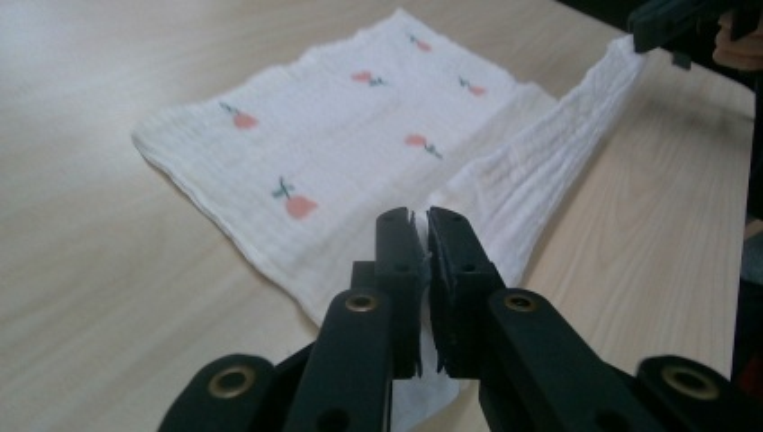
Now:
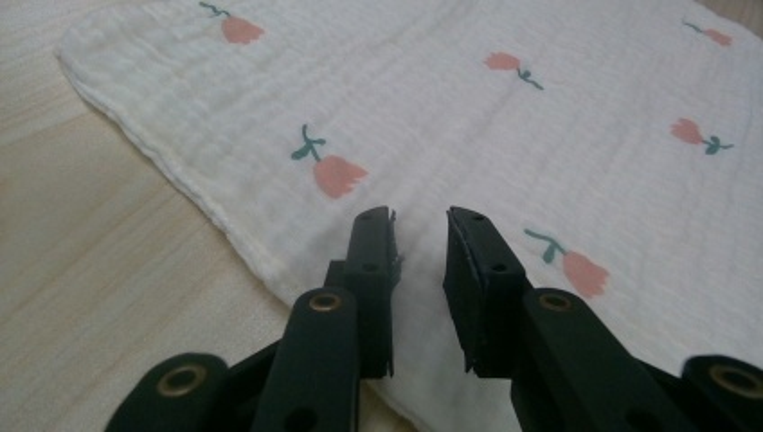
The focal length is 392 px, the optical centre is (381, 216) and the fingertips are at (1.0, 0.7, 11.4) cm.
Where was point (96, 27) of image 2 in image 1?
[157, 119]
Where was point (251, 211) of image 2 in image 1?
[247, 226]
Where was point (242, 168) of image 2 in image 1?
[242, 201]
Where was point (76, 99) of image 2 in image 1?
[143, 161]
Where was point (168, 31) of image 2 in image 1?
[200, 121]
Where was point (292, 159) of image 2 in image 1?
[272, 197]
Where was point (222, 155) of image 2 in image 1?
[230, 193]
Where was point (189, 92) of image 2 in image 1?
[212, 157]
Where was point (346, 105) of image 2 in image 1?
[308, 166]
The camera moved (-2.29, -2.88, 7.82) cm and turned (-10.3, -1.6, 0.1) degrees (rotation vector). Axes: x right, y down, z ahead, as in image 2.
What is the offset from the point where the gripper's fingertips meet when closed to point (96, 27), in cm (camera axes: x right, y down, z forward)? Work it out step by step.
Match in image 1: (157, 119)
Lens distortion: small
With the camera's turn undone = (157, 119) rotated by (10.3, 1.6, -0.1) degrees = (157, 43)
Disparity in x = 157 - 96 = 61 px
Pixels from centre = 157 - 381 = -224 px
Depth = (focal length · move right - pixels from centre · move ahead) / disparity = (392 · (-2.29) - (-224) · 7.82) / 61 = (-897.68 - (-1751.68)) / 61 = 854 / 61 = 14.0 cm
Right of the camera = (x - centre x) · depth / focal length = (96 - 381) · 14.0 / 392 = -10.2 cm
Down from the camera = (y - centre y) · depth / focal length = (27 - 216) · 14.0 / 392 = -6.8 cm
From the fingertips = (right, down, depth) - fingertips = (-10.2, -6.8, 14.0) - (1.0, 0.7, 11.4) = (-11.2, -7.5, 2.6) cm
Between the fingers? no
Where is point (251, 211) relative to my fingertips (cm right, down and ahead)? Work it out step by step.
Match in image 1: (247, 226)
Lens distortion: small
With the camera's turn undone = (247, 226) rotated by (10.3, 1.6, -0.1) degrees = (258, 156)
Disparity in y = 156 - 211 = -55 px
Pixels from centre = 156 - 216 = -60 px
Depth = (focal length · move down - pixels from centre · move ahead) / disparity = (392 · (-2.88) - (-60) · 7.82) / (-55) = (-1128.96 - (-469.2)) / (-55) = -659.76 / (-55) = 12.0 cm
Right of the camera = (x - centre x) · depth / focal length = (251 - 381) · 12.0 / 392 = -4.0 cm
Down from the camera = (y - centre y) · depth / focal length = (211 - 216) · 12.0 / 392 = -0.2 cm
From the fingertips = (right, down, depth) - fingertips = (-4.0, -0.2, 12.0) - (1.0, 0.7, 11.4) = (-5.0, -0.9, 0.6) cm
Between the fingers? maybe
